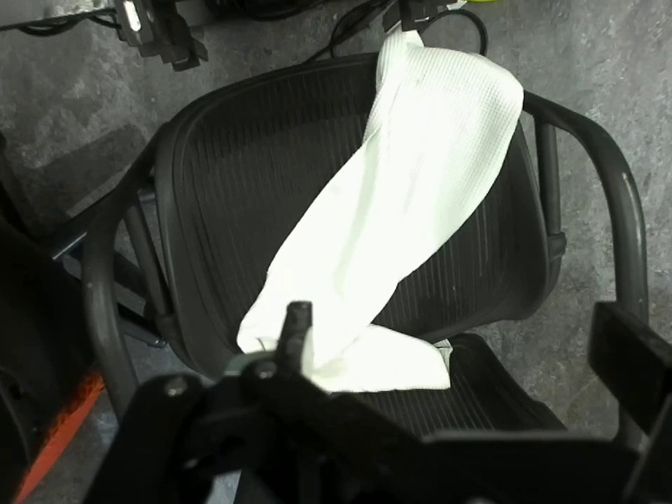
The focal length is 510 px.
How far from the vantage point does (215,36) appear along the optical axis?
105.3 cm

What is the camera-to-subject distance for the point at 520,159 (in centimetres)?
66.8

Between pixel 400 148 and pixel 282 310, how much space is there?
27.6cm

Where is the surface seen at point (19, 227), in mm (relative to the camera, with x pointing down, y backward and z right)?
(-49, -1063, -642)

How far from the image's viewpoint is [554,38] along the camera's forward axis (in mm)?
1069

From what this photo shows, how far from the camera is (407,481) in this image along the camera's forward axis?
0.246ft

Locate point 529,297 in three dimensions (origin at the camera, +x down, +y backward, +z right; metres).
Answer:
(0.065, -0.728, 0.278)

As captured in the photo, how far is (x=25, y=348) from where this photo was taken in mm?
596

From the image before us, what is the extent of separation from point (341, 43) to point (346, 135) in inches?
17.89

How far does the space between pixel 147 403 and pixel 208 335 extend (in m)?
0.646

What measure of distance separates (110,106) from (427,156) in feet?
2.407

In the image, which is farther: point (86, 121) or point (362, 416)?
point (86, 121)

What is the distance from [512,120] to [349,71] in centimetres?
22.2

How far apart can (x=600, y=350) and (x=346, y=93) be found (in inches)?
23.31

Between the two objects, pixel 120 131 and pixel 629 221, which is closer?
pixel 629 221

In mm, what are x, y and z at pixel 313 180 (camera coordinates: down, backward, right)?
(-97, -700, -30)

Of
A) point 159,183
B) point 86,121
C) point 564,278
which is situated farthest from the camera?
point 564,278

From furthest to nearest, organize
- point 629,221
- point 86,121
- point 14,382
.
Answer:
point 86,121 > point 14,382 > point 629,221

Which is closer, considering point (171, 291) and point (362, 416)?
point (362, 416)

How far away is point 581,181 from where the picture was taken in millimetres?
1153

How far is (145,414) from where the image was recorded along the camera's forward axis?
0.330 ft

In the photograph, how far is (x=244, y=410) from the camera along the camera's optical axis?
0.112 m

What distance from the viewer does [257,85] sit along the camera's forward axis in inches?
26.59
